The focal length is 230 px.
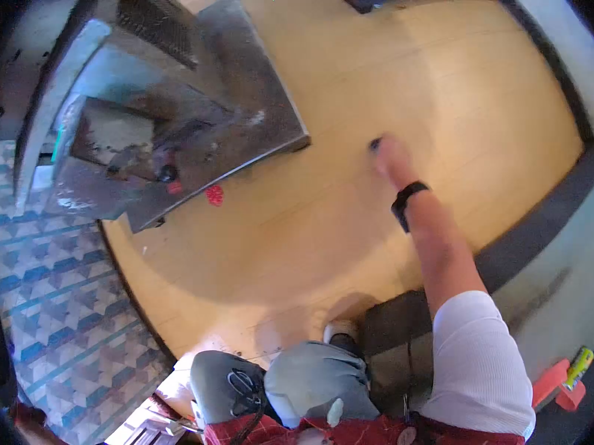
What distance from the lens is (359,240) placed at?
1.767 feet

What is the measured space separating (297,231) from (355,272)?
0.587ft

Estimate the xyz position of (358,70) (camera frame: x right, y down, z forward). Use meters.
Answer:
(0.153, -0.381, 0.462)

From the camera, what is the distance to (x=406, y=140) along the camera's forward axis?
1.569ft

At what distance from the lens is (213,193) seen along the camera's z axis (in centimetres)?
59.2

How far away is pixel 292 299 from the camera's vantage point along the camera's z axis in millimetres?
595

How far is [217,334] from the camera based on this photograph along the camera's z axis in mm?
670

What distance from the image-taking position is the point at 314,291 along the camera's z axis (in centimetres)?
57.6

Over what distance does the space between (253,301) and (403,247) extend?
43.6 cm

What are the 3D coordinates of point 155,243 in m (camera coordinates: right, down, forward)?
(-0.484, 0.070, 0.666)

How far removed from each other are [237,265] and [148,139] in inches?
16.17

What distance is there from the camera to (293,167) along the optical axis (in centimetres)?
55.9

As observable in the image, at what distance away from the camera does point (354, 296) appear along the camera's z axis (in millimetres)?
559

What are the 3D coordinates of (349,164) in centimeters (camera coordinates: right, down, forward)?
(12.5, -14.1, 52.6)

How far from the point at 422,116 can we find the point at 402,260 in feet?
1.198

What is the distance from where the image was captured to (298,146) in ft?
1.779

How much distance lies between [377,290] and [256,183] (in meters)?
0.416
